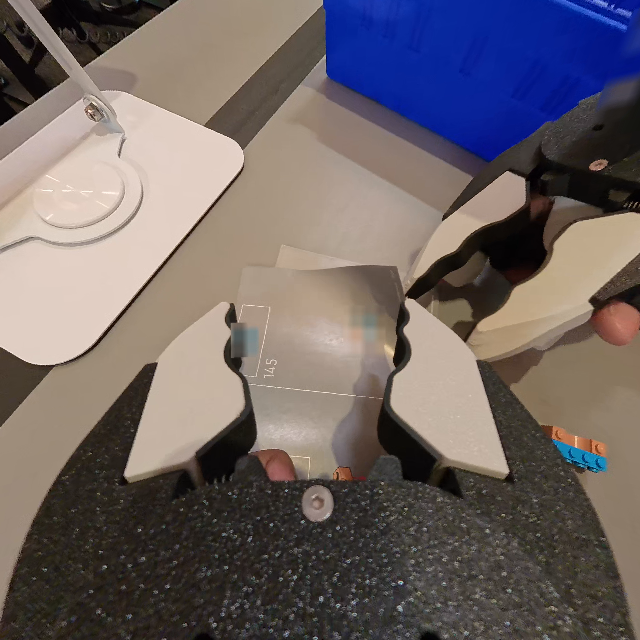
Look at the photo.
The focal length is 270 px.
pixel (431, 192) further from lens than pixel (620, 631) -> Yes.
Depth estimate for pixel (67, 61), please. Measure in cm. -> ~19 centimetres.
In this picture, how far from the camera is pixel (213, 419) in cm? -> ~7 centimetres.
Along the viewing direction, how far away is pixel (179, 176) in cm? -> ~22 centimetres.
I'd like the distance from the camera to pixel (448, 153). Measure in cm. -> ~26 centimetres.
